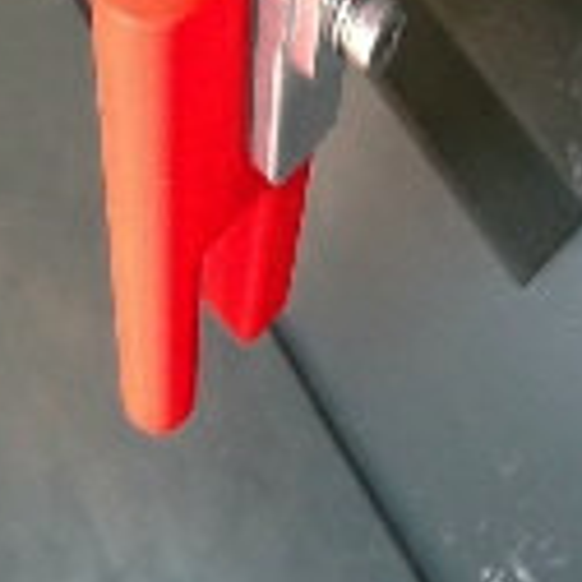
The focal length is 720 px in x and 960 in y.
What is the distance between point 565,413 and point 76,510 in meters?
0.234

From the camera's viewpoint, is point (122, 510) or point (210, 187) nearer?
point (210, 187)

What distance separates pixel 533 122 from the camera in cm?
31.9

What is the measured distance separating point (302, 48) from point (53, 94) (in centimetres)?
34.4

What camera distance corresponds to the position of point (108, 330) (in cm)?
38.6

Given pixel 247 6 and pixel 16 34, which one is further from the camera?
pixel 16 34

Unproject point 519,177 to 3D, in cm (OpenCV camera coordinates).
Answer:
(9.5, -3.6, 31.3)

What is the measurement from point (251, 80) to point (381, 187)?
0.796ft

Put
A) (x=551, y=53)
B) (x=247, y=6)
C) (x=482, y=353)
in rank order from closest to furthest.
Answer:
(x=247, y=6), (x=551, y=53), (x=482, y=353)

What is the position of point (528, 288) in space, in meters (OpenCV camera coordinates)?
(0.105, -0.001, 0.335)

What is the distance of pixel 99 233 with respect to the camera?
40.0cm

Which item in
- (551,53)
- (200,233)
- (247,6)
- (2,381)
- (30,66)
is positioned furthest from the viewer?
(30,66)

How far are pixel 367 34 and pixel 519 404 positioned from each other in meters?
0.261

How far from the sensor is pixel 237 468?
0.374 metres

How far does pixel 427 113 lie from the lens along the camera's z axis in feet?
1.035

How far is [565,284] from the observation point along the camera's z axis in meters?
0.328

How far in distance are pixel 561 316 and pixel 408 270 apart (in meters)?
0.070

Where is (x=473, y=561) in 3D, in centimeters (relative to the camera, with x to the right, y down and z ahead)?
(8.6, 9.7, 36.5)

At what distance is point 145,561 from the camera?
0.358m

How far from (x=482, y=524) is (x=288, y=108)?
273 mm

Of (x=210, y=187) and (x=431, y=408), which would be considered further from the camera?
(x=431, y=408)

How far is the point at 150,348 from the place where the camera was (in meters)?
0.156

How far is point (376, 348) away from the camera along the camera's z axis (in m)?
0.375
